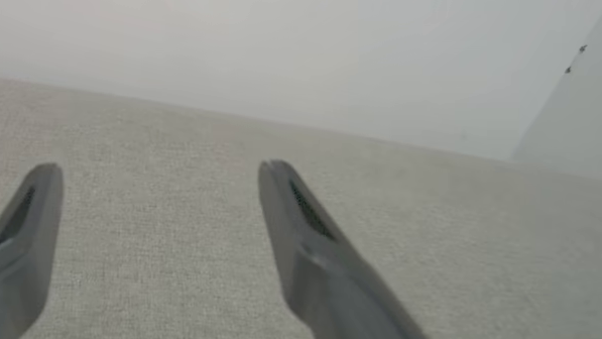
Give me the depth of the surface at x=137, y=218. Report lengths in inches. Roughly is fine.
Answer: 12 inches
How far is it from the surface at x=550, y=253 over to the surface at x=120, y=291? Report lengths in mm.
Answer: 314 millimeters
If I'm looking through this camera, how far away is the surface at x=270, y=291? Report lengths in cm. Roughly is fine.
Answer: 29 centimeters
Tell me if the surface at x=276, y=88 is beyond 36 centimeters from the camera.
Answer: yes
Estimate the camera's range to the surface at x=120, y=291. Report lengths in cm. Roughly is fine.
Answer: 25 centimeters
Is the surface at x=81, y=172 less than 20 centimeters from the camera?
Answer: no
